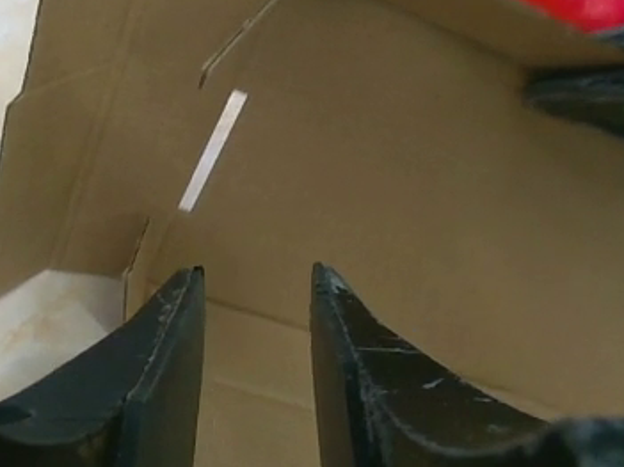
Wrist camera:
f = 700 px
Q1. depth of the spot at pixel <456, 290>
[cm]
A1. 23.8 centimeters.

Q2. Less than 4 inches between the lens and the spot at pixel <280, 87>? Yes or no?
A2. No.

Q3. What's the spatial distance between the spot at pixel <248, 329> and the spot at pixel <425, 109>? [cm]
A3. 10.4 centimeters.

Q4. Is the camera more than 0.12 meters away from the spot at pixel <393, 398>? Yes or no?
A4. No.

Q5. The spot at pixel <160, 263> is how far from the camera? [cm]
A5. 22.9 centimeters.

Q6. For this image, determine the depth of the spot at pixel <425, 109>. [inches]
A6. 7.4 inches.

